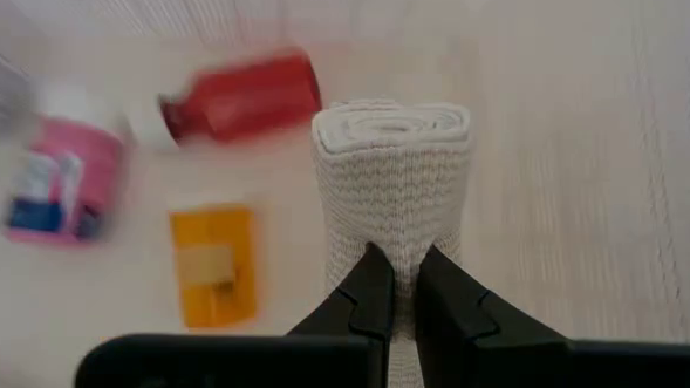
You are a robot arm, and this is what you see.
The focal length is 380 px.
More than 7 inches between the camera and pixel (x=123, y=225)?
yes
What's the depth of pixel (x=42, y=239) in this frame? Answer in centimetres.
19 centimetres
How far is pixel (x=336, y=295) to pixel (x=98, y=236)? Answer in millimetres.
195 millimetres
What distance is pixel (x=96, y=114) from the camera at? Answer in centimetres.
22 centimetres
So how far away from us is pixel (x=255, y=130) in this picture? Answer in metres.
0.22 metres
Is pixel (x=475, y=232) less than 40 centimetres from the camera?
yes
